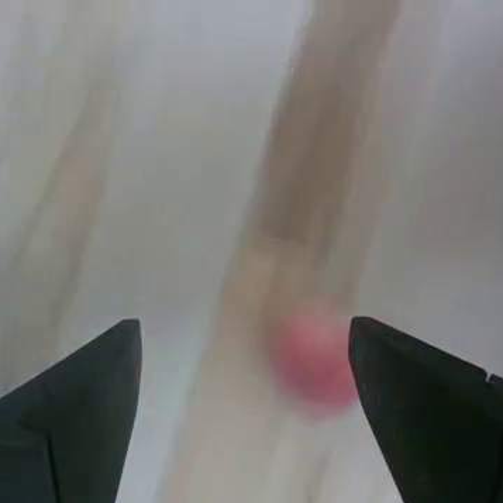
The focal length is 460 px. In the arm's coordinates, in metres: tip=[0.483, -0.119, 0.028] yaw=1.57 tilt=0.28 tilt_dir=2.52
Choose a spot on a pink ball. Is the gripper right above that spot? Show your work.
Pink ball: pixel (312, 367)
Going straight down, the gripper lands at: (218, 300)
Error right in the image ≈ 0.032 m
Error up in the image ≈ -0.024 m
Image right, in the arm's axes = (cos(yaw), sin(yaw)) = (cos(1.57), sin(1.57)) = (0.001, 1.000)
Image up, in the arm's axes = (-sin(yaw), cos(yaw)) = (-1.000, 0.001)
Move = error right × image right + error up × image up = 0.032 × (0.001, 1.000) + (-0.024) × (-1.000, 0.001) = (0.024, 0.032) m
Goal = tip + move = (0.483, -0.119) + (0.024, 0.032) = (0.507, -0.087) m
Distance to move = √(0.024² + 0.032²) = 0.040 m
Lined up (within 0.02 m)? 0.040 ≥ 0.02, so no
